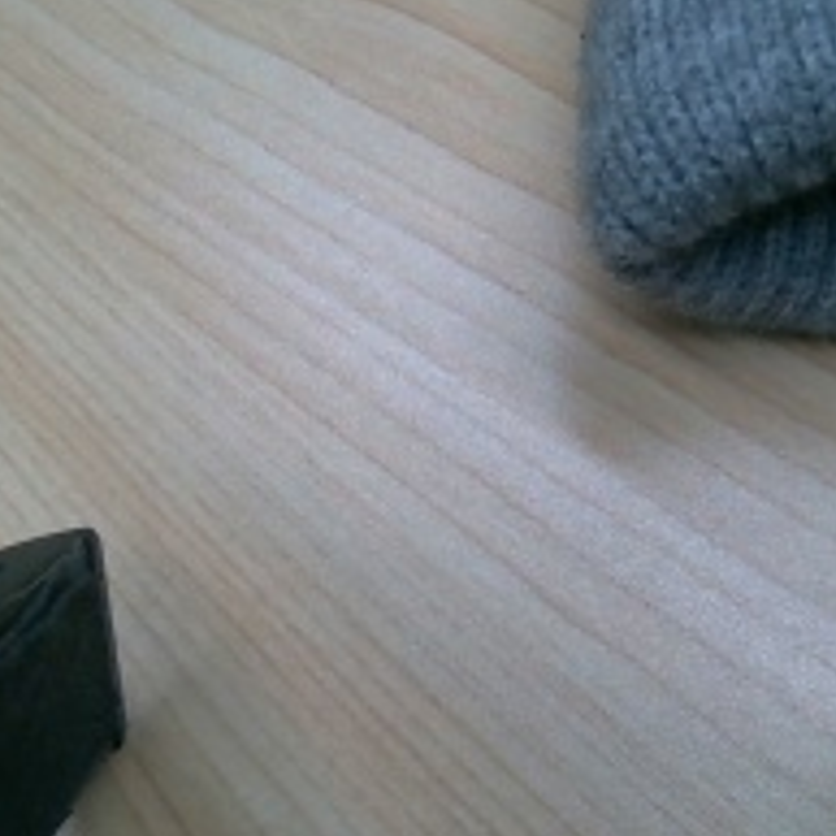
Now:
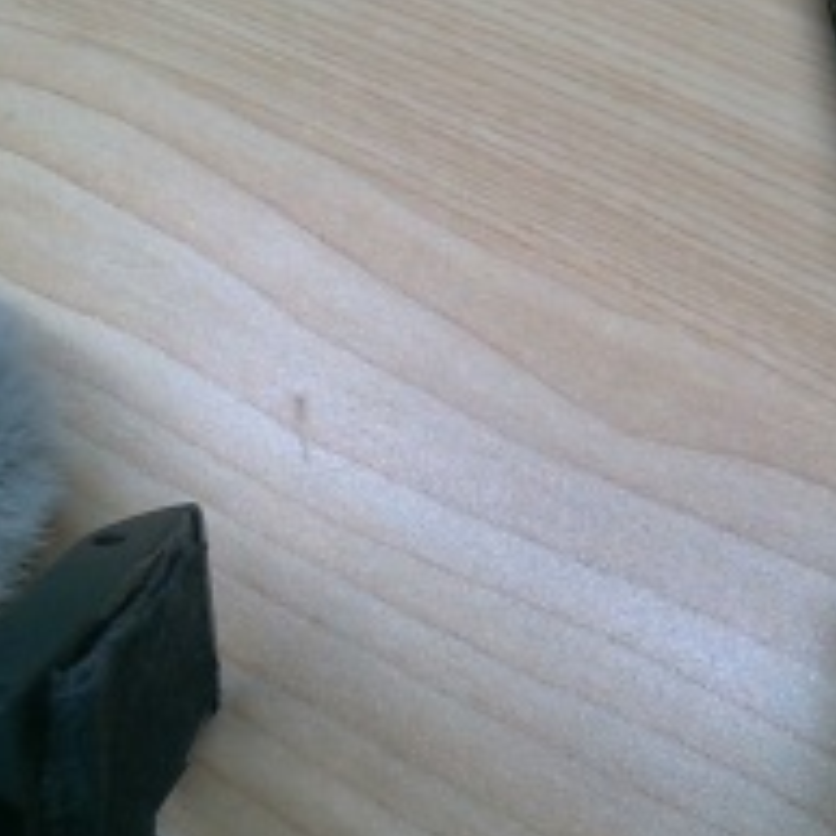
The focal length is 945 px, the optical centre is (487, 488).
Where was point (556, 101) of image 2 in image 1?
out of view
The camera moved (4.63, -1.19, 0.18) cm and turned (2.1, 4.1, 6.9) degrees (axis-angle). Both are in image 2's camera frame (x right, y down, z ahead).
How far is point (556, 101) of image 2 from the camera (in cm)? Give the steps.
Same point in image 1: out of view, so can't triangulate
Depth by eye: about 15.1 cm
